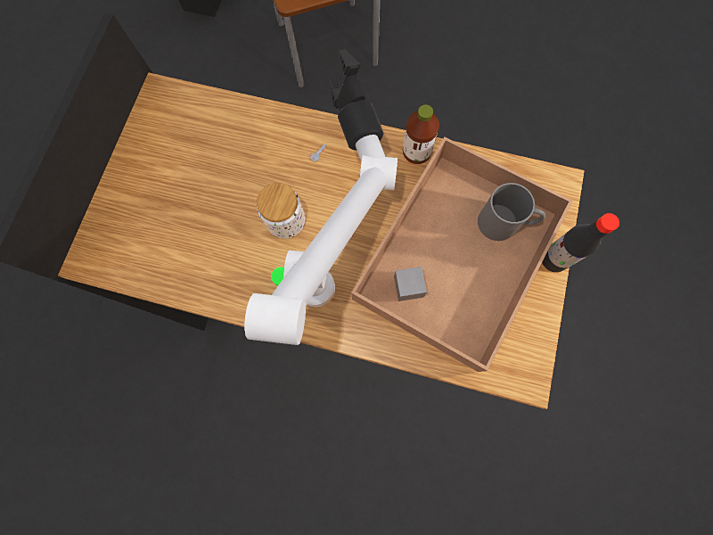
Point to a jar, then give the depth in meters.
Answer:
[281,210], 0.904 meters

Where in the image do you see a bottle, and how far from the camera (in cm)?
(578, 242), 82.9 cm

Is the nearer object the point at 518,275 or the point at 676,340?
the point at 518,275

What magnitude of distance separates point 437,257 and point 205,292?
1.678 feet

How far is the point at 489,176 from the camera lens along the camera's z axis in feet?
3.310

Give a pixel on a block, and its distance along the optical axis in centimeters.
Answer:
(410, 283), 91.6 centimeters

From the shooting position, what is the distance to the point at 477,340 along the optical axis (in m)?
0.938

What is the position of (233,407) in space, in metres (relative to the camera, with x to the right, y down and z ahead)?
(-0.496, 0.568, 1.821)

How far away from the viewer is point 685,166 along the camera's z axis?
80.57 inches

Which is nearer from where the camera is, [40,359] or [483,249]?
[483,249]

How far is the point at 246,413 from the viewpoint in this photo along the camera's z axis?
181.4cm

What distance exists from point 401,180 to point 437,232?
0.148 meters

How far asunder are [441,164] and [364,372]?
1057 millimetres

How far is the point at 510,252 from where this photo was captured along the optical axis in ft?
3.230

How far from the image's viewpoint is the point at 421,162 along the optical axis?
1042mm

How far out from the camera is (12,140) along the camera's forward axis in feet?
7.079

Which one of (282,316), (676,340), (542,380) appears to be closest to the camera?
(282,316)

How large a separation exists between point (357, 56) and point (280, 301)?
1.977 meters

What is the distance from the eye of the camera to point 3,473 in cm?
177.7

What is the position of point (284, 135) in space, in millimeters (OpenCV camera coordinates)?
(-171, -314, 1074)
